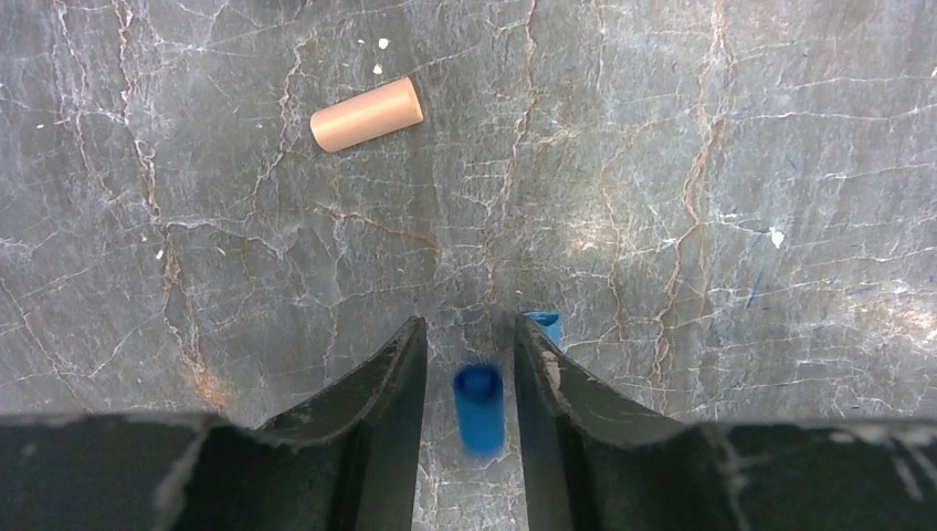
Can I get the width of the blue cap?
1.6cm
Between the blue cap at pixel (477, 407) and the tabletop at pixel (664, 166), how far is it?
9.8cm
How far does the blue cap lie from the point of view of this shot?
16.4cm
